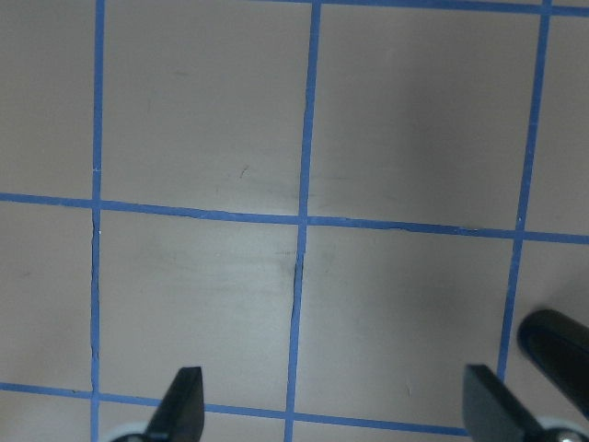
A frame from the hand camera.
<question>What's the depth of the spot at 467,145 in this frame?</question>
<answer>Around 46.3 cm.</answer>
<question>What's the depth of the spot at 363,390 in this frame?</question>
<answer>Around 50.2 cm.</answer>
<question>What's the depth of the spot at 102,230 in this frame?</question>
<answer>Around 49.8 cm.</answer>
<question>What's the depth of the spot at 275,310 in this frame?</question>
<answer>Around 49.7 cm.</answer>
